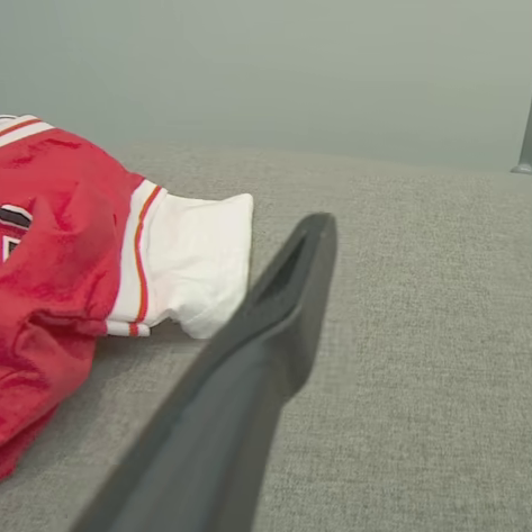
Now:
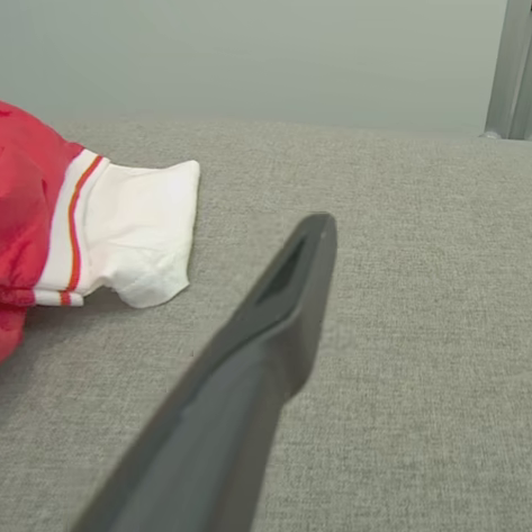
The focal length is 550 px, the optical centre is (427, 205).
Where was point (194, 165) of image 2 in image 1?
[247, 198]
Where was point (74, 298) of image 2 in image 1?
[142, 329]
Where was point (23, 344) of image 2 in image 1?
[92, 372]
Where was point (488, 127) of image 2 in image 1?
[522, 160]
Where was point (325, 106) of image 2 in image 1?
[363, 135]
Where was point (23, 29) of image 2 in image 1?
[78, 55]
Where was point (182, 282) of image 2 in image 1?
hidden
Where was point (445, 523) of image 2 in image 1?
out of view
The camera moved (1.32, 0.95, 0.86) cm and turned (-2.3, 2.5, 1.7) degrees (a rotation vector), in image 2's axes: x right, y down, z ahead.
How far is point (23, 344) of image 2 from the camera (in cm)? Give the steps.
Same point in image 1: (92, 372)
Lens distortion: too large to triangulate
Depth by eye ≈ 22.0 cm
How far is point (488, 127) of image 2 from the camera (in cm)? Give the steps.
Same point in image 1: (522, 160)
Lens distortion: small
With the camera's turn undone = (522, 160) rotated by (2.3, -2.5, -1.7) degrees = (496, 136)
Disparity in y = 136 − 127 = 9 px, too small to triangulate
Depth by eye ≈ 76.1 cm
